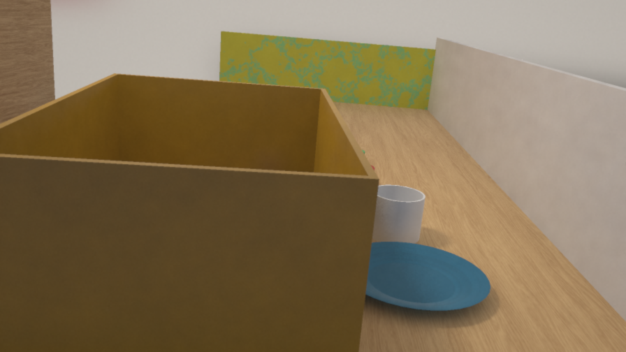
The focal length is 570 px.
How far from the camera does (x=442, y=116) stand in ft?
6.779

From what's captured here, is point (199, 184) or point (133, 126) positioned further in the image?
point (133, 126)

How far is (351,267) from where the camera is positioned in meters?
0.569

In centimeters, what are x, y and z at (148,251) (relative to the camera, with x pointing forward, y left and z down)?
(55.0, 15.7, 7.2)

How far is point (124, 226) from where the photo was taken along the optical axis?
1.775 feet

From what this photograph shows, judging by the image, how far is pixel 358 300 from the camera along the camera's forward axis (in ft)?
1.903

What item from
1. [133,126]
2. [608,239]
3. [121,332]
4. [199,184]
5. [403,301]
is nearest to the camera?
[199,184]

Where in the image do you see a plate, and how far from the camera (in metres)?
[423, 277], 0.843 metres

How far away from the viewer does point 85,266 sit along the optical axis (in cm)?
55.0

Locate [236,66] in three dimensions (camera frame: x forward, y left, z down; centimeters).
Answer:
(234.9, 31.3, -45.0)

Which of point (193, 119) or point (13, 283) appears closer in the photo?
point (13, 283)

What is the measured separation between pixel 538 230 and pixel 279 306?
691 millimetres

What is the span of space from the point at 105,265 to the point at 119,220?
0.161ft

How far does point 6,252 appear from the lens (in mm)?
541

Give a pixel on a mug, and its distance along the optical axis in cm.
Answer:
(398, 214), 94.8 cm

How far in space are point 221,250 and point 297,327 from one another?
4.49 inches

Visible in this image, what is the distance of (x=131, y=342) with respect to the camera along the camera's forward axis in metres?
0.577

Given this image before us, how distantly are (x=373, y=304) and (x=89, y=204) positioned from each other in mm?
394

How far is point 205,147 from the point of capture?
1126mm
